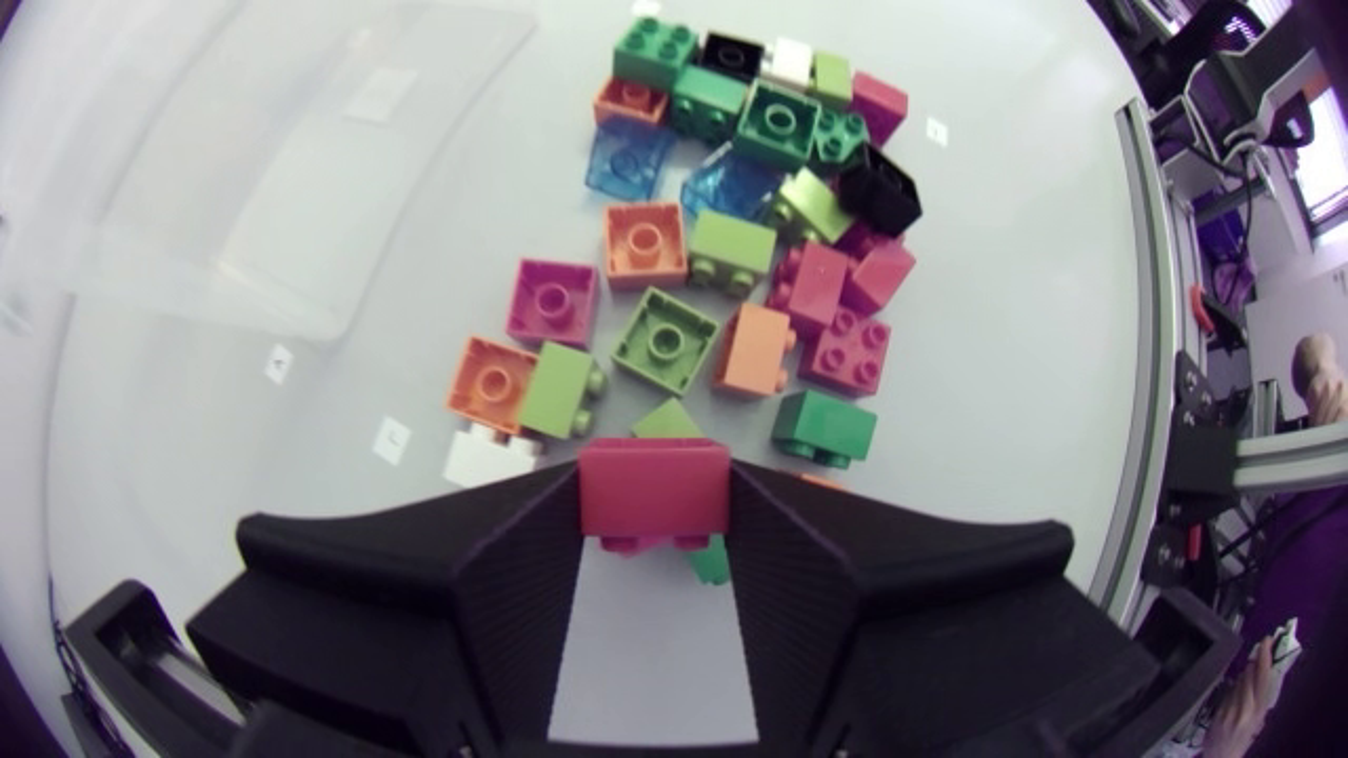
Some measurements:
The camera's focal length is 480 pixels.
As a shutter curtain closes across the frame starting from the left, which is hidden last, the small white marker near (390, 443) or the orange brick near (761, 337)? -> The orange brick.
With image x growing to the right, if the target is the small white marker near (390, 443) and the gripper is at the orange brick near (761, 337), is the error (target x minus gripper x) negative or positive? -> Negative.
